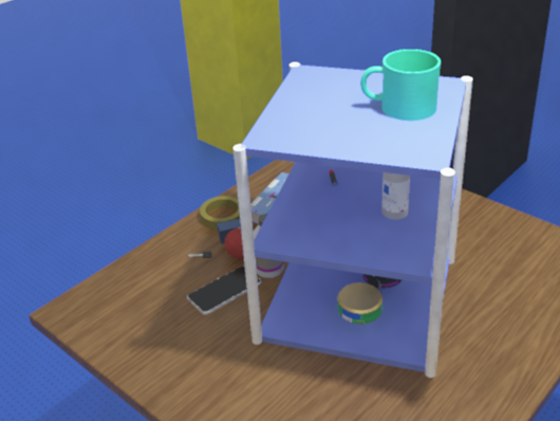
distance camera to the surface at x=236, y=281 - 1.52 m
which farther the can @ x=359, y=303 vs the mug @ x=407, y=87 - The can
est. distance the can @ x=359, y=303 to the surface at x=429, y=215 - 0.22 m
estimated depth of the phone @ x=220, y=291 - 1.50 m
